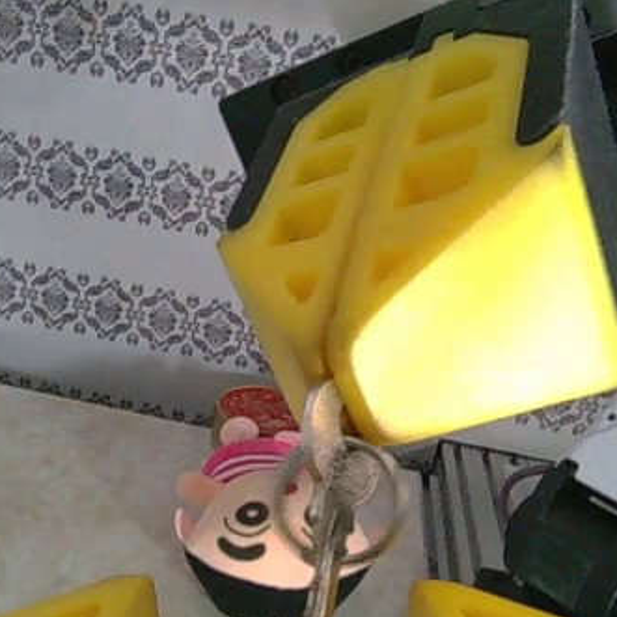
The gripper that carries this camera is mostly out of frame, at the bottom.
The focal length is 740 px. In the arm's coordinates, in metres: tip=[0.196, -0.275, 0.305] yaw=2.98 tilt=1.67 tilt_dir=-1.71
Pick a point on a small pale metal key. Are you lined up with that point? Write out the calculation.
Small pale metal key: at (349, 466)
Going straight down, the gripper lands at: (282, 614)
Offset right in the picture ~ 0.004 m
Offset up in the picture ~ 0.001 m
Picture right, in the arm's axes = (cos(yaw), sin(yaw)) = (cos(2.98), sin(2.98)) = (-0.987, 0.161)
Picture up, in the arm's axes = (-sin(yaw), cos(yaw)) = (-0.161, -0.987)
Move = offset right * picture right + offset up * picture up = 0.004 * (-0.987, 0.161) + 0.001 * (-0.161, -0.987) = (-0.004, 0.000) m
Goal = tip + move = (0.196, -0.275) + (-0.004, 0.000) = (0.192, -0.275) m
Distance to move = sqrt((-0.004)**2 + 0.000**2) = 0.004 m
Lined up (within 0.02 m)? 0.004 < 0.02, so yes
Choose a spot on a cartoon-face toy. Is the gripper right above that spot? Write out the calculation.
Cartoon-face toy: at (254, 575)
Going straight down, the gripper lands at: (282, 614)
Offset right in the picture ~ 0.016 m (as if seen from straight overhead; perspective puts the point's pixel left of the landing spot)
Offset up in the picture ~ 0.296 m
Picture right, in the arm's axes = (cos(yaw), sin(yaw)) = (cos(2.98), sin(2.98)) = (-0.987, 0.161)
Picture up, in the arm's axes = (-sin(yaw), cos(yaw)) = (-0.161, -0.987)
Move = offset right * picture right + offset up * picture up = 0.016 * (-0.987, 0.161) + 0.296 * (-0.161, -0.987) = (-0.063, -0.290) m
Goal = tip + move = (0.196, -0.275) + (-0.063, -0.290) = (0.133, -0.565) m
Distance to move = sqrt((-0.063)**2 + (-0.290)**2) = 0.297 m
Lined up (within 0.02 m)? 0.297 >= 0.02, so no
